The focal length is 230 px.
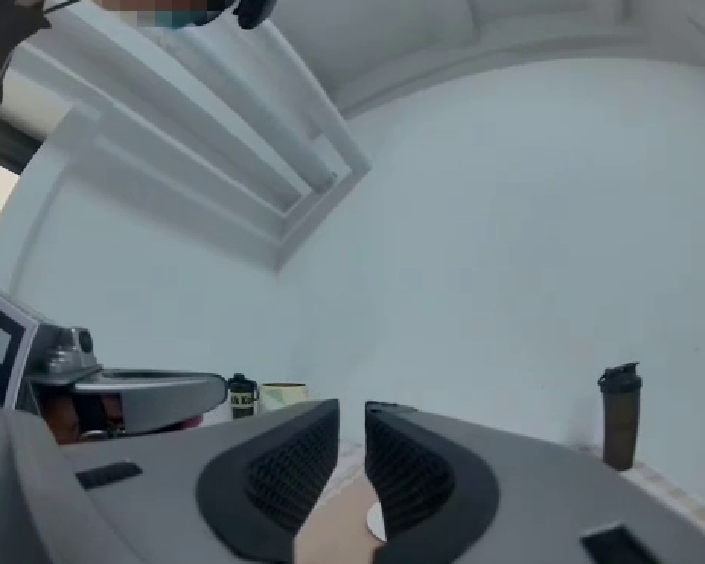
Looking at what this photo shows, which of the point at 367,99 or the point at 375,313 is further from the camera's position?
the point at 367,99

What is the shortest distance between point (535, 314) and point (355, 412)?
62.5 cm

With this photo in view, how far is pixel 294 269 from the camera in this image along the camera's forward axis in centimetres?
105.5

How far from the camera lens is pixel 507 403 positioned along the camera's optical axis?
1.624ft

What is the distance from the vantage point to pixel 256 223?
3.628 ft

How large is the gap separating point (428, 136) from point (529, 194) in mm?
515

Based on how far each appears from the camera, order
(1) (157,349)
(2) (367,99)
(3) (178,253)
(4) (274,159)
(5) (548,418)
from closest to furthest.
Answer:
(5) (548,418) < (1) (157,349) < (3) (178,253) < (4) (274,159) < (2) (367,99)

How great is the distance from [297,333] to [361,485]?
0.631 metres

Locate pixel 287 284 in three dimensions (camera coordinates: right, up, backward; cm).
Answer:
(-30.6, -1.0, -104.9)

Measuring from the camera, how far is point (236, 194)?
1.044 metres

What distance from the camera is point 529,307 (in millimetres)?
540

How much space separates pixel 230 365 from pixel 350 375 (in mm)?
483

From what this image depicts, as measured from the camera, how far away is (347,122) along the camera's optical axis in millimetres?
1251

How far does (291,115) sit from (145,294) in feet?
2.975

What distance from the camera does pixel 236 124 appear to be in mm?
872

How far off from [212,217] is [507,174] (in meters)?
1.187

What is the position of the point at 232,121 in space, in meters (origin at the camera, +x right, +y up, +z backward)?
(-0.544, 0.736, -0.858)

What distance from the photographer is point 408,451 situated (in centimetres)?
7.0

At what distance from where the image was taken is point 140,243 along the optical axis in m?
0.646

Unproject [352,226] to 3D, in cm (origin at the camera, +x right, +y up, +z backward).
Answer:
(0.0, 23.6, -95.6)

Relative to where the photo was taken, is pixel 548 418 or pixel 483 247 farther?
pixel 483 247

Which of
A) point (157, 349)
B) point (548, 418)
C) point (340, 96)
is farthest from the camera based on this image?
point (340, 96)

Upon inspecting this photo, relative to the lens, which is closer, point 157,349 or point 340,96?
point 157,349
